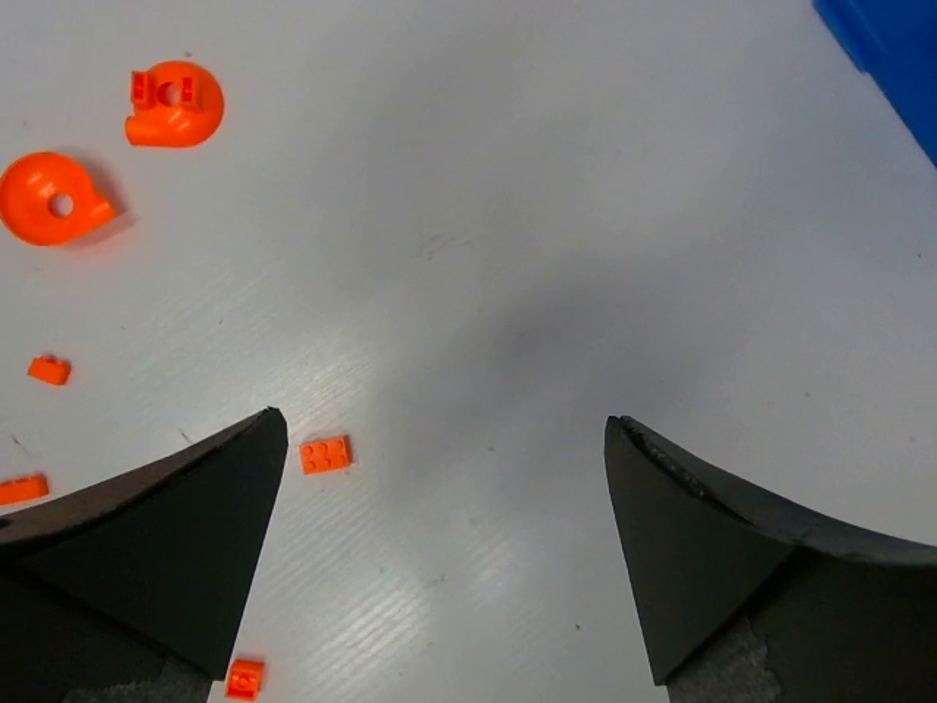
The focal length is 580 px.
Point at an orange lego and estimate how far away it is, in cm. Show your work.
Location: (177, 98)
Opposite edges: (174, 62), (174, 147)
Span in the image = 147 - 62 = 85 px
Real span ~ 4.4 cm
Distance from the camera = focal length * real span / span in the image = 580 * 4.4 / 85 = 30.0 cm
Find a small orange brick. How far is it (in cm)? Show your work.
Location: (324, 454)
Opposite edges: (302, 460), (350, 450)
Span in the image = sqrt((350 - 302)**2 + (460 - 450)**2) = 49 px
Real span ~ 2.5 cm
Distance from the camera = focal length * real span / span in the image = 580 * 2.5 / 49 = 29.6 cm
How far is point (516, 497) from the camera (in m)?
0.314
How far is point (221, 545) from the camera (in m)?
0.112
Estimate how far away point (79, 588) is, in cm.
7.2
